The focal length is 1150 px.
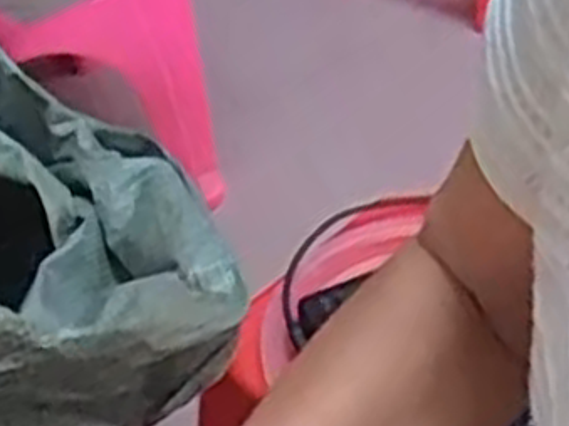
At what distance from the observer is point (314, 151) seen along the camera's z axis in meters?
1.735

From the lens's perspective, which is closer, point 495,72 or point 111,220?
point 495,72

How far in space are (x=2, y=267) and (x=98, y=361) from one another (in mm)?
230

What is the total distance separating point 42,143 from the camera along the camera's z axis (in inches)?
35.01

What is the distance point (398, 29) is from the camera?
178.5 centimetres

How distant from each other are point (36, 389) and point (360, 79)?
1234mm

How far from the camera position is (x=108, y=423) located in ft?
2.116

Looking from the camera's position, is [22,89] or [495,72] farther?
[22,89]

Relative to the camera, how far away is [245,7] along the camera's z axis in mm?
1659

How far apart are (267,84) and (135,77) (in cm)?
49.4

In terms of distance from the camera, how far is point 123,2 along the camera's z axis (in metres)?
1.131

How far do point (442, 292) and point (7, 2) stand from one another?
0.691 metres

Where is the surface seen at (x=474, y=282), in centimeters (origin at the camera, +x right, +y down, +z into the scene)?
(6.1, 2.2, 38.3)

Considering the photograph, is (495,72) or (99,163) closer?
(495,72)

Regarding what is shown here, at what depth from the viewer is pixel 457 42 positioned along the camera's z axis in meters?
1.812

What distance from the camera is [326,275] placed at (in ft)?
2.804

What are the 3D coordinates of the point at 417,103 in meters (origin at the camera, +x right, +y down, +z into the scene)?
(0.202, -0.169, 1.794)

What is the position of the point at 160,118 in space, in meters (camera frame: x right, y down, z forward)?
(-0.141, -0.108, 1.300)

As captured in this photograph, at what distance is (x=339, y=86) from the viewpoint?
175.2 cm

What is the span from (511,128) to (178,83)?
1.008m

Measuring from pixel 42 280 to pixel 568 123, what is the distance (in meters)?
0.530
